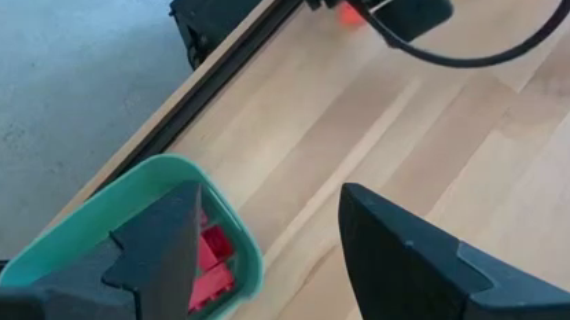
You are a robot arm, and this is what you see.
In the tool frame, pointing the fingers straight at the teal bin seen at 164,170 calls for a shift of 0.071 meters left and 0.119 meters down.
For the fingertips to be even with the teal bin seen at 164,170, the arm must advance 0.267 meters.
